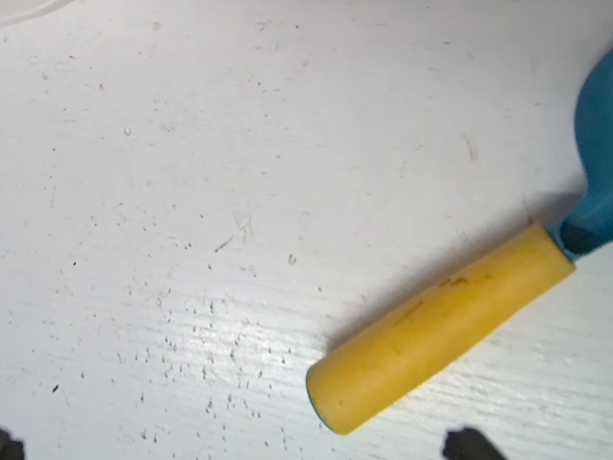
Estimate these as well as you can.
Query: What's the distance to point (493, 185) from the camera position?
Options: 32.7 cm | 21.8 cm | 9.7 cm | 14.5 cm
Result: 21.8 cm
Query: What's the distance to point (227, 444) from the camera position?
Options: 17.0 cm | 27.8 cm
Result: 27.8 cm
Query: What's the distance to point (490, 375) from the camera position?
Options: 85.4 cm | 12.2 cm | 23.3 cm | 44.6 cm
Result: 23.3 cm
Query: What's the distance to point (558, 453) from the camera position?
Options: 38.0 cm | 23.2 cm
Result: 23.2 cm
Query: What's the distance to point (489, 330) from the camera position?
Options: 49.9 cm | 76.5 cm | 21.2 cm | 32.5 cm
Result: 21.2 cm
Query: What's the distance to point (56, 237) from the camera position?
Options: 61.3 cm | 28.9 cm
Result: 28.9 cm
